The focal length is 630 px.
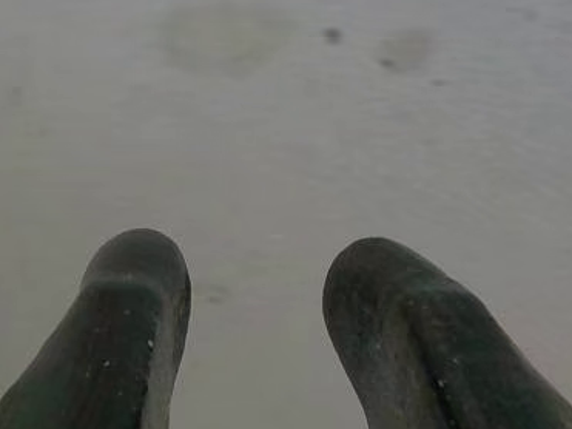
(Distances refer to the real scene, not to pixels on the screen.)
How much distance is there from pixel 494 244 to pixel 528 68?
0.097m

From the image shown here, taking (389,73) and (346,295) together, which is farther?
(389,73)

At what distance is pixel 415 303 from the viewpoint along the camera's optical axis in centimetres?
7.9

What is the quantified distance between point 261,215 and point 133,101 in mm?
106

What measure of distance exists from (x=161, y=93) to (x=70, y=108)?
6.5cm

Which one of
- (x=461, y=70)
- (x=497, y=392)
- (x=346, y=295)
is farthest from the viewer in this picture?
(x=461, y=70)

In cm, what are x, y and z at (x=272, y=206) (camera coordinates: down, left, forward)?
(-0.5, 0.9, 38.4)

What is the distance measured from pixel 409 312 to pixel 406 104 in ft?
0.923

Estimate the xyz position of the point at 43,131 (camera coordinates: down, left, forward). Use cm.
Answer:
(-5.4, 16.0, 40.0)

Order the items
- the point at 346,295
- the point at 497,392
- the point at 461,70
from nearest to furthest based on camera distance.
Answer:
1. the point at 497,392
2. the point at 346,295
3. the point at 461,70

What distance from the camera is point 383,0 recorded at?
32.9 cm

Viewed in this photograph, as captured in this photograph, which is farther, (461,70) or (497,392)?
(461,70)

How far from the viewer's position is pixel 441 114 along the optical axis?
344mm

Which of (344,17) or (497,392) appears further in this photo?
(344,17)

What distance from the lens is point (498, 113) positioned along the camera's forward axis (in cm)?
33.8

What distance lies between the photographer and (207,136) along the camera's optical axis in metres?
0.376

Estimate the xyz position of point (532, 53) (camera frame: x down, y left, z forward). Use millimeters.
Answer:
(-80, -121, 324)

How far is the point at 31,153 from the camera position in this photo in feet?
1.339

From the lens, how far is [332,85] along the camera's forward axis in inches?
13.79

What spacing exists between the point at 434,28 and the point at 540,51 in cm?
5.2

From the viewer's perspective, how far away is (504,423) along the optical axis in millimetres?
63

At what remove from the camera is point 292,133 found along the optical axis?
0.365 m

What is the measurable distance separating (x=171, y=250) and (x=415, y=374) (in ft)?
0.138
